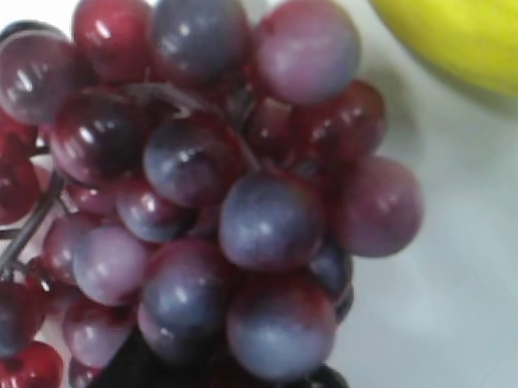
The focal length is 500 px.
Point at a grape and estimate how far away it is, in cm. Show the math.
Position in the image: (308, 41)
Edges: (255, 52), (360, 52)
Size in the image = 360 - 255 = 105 px
True size ≈ 1.9 cm
Distance from the camera = focal length * true size / size in the image = 500 * 1.9 / 105 = 9.0 cm
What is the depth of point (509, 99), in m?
0.129
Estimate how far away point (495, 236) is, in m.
0.137
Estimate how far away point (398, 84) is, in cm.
13.3
